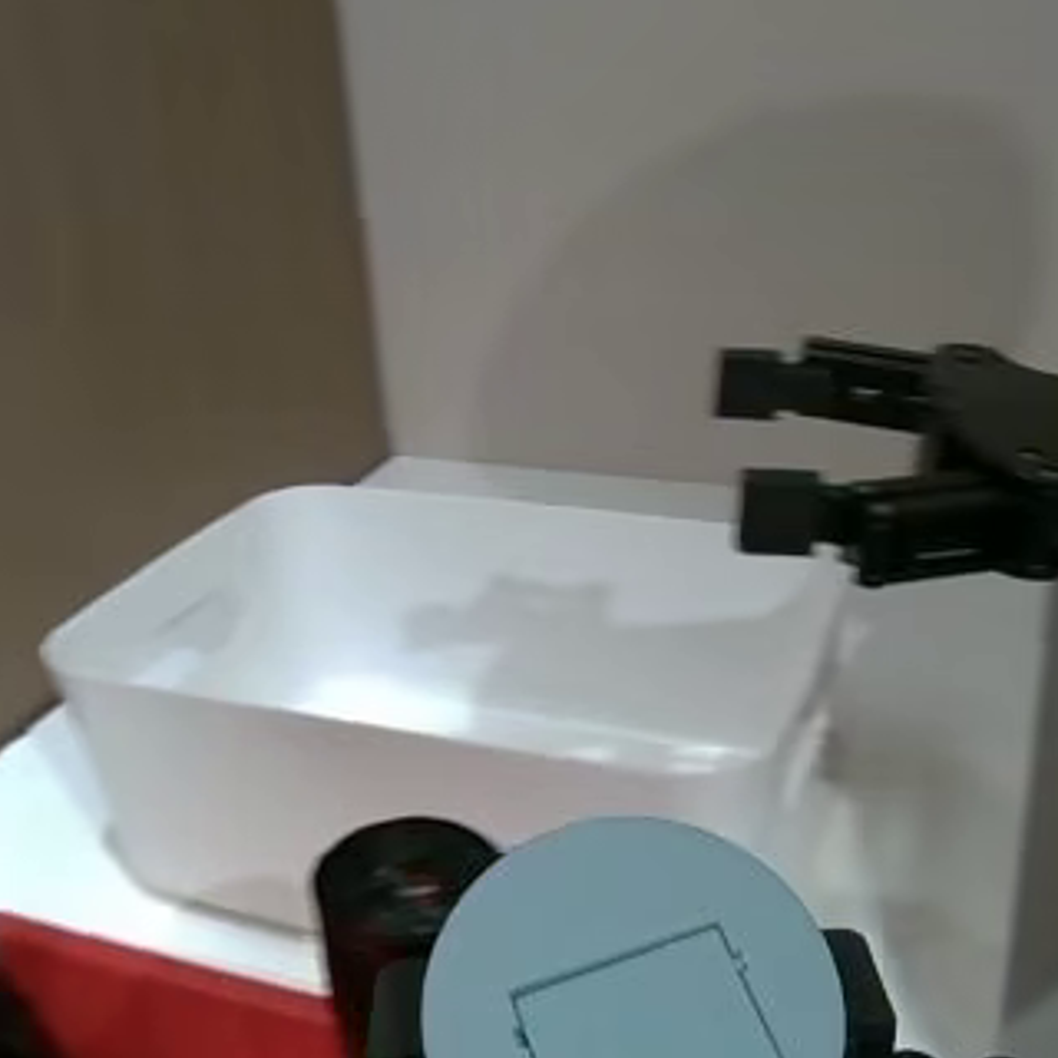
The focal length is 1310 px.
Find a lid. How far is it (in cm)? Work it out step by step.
Location: (636, 1036)
Endpoints: (421, 1043), (844, 1043)
Size in the image = 844 - 421 = 423 px
Real size ≈ 5.1 cm
Depth = focal length · real size / size in the image = 1310 · 5.1 / 423 = 15.8 cm
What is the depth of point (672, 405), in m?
0.92
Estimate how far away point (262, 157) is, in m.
0.82
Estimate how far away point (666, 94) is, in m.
0.83
